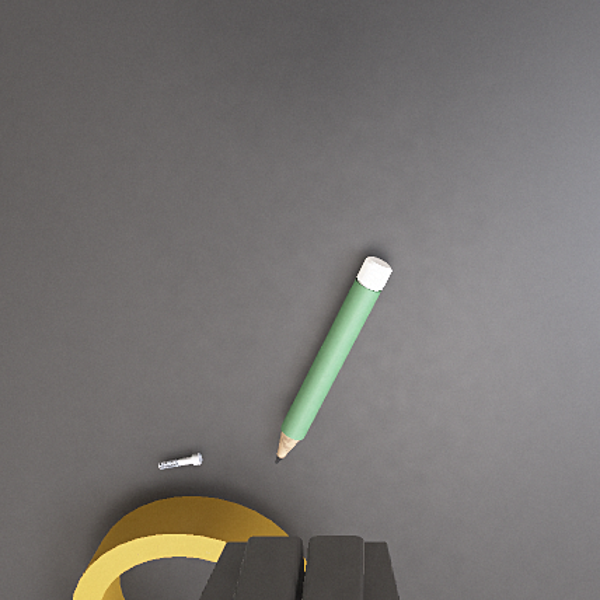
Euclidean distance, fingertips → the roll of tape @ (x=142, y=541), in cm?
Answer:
I'd put it at 17.6 centimeters.
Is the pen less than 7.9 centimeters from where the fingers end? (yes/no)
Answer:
No
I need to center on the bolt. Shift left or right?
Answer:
Left, judging by the image.
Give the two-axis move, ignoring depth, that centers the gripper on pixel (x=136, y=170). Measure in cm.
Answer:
Shift 7.0 centimeters to the left and 4.2 centimeters up.
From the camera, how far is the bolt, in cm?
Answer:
Approximately 26.5 centimeters.
